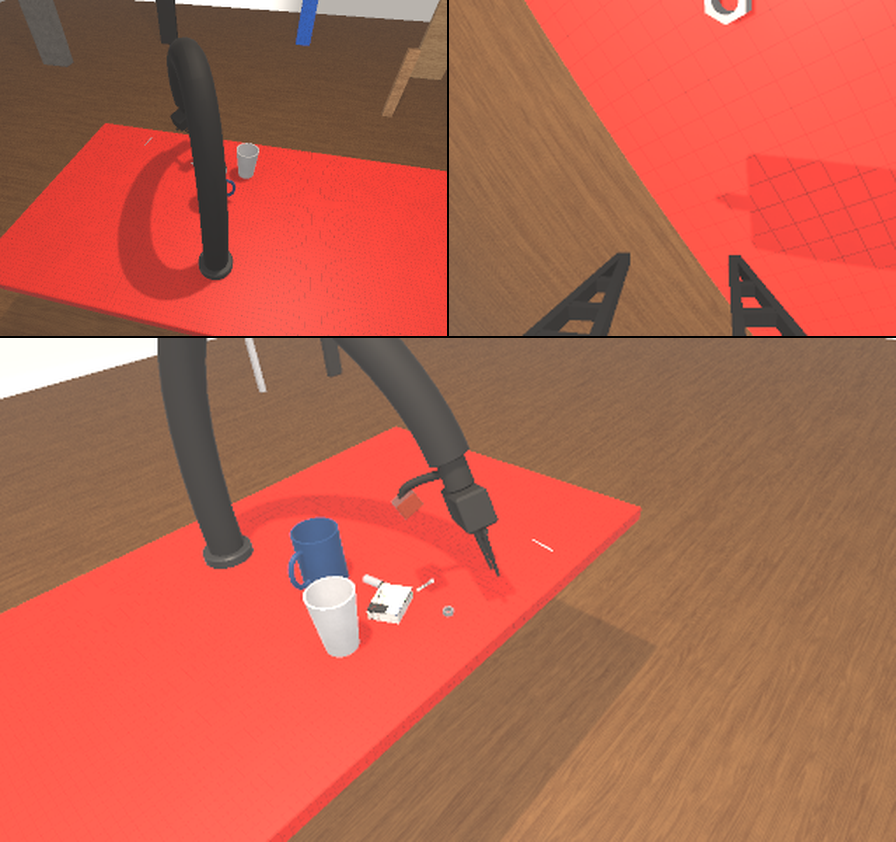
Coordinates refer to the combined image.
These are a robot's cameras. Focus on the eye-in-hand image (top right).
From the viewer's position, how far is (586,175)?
1219 mm

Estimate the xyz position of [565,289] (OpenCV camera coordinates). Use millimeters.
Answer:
(-391, 440, 1573)

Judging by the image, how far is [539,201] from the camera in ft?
4.51

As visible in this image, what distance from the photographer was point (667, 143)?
0.696ft

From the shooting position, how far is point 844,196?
7.31 inches

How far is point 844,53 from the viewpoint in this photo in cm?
15.6

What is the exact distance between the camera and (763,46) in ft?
0.55

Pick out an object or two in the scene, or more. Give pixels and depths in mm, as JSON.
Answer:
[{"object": "nut", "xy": [715, 4], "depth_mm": 164}]

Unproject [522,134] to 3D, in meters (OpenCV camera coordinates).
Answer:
(-0.438, -0.094, 1.258)

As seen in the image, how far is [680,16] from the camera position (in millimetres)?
178

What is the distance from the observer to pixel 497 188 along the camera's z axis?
1.45 meters
